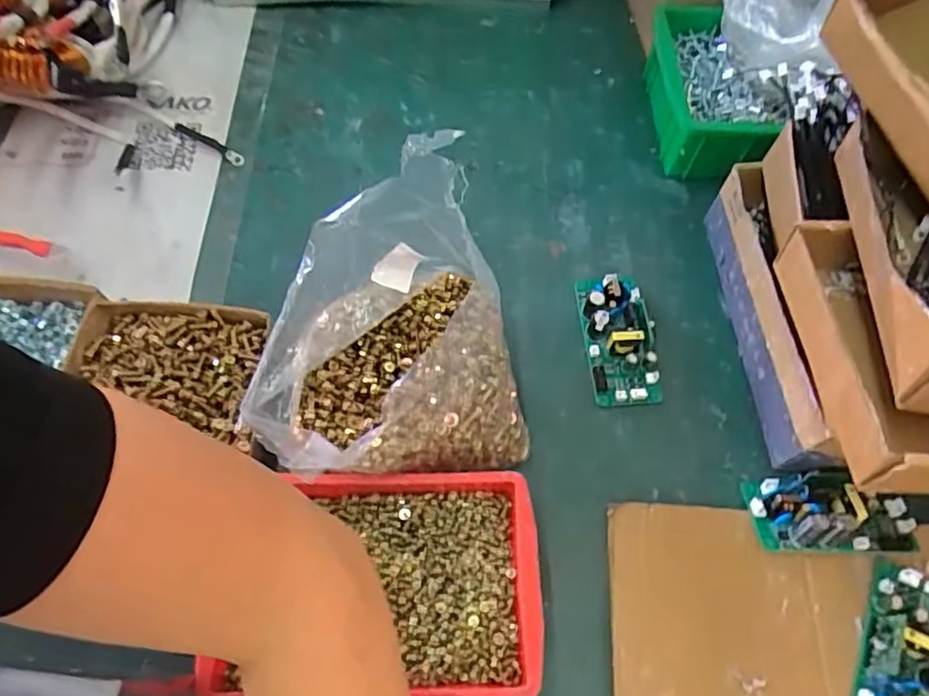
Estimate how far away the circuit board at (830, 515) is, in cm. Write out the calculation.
Endpoints: (747, 509), (912, 509)
Physical span ≈ 12.0 cm
Span in the image = 912 − 747 = 165 px
Focal length ≈ 610 px
Distance = focal length × physical span / span in the image = 610 × 12.0 / 165 = 44.4 cm
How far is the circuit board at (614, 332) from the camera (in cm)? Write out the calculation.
Endpoints: (608, 273), (632, 405)
Physical span ≈ 11.2 cm
Span in the image = √((632 − 608)² + (405 − 273)²) = 134 px
Distance = focal length × physical span / span in the image = 610 × 11.2 / 134 = 51.0 cm
